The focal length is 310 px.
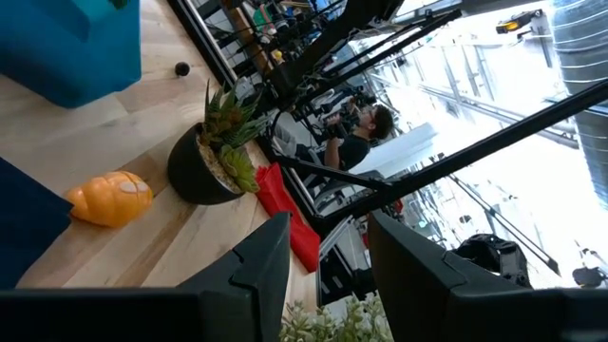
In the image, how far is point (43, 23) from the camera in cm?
20.5

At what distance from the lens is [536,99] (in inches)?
128.02

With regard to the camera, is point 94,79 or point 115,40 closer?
point 94,79

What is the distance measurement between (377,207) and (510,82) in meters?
3.620

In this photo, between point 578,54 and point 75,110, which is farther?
point 578,54

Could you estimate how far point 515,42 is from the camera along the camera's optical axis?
128.28 inches

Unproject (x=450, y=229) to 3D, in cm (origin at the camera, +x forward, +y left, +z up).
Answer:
(435.8, -206.1, -79.4)

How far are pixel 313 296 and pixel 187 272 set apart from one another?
365 millimetres

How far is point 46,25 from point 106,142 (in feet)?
0.379

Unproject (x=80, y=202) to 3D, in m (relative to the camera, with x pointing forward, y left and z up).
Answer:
(0.223, 0.165, -0.021)

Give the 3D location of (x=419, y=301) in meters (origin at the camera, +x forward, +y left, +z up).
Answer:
(0.069, -0.026, -0.029)

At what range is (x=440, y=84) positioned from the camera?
4365 millimetres

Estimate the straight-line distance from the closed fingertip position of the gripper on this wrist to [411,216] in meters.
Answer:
4.678

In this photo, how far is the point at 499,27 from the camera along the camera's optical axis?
3270 millimetres

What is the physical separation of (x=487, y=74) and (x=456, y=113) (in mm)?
657

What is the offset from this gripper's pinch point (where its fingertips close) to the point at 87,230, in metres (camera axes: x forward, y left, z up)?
(0.125, 0.178, -0.025)

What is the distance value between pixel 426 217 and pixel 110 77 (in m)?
4.658

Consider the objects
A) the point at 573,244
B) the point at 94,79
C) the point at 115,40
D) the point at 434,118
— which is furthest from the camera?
the point at 434,118

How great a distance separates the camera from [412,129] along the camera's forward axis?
4387 millimetres

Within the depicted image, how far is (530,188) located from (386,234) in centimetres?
445.8

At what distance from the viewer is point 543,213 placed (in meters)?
3.583

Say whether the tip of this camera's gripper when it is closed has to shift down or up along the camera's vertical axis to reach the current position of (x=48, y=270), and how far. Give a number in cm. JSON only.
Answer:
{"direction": "down", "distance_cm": 4.4}

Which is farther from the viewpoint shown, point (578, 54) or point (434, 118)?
point (434, 118)

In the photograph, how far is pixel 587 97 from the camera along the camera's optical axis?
69.1cm

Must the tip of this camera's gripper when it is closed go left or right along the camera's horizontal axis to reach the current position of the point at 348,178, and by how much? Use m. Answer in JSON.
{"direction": "right", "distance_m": 0.102}

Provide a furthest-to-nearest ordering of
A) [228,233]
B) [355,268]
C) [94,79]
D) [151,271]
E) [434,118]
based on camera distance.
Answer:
[434,118], [355,268], [228,233], [151,271], [94,79]

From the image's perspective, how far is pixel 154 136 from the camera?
37.5 cm
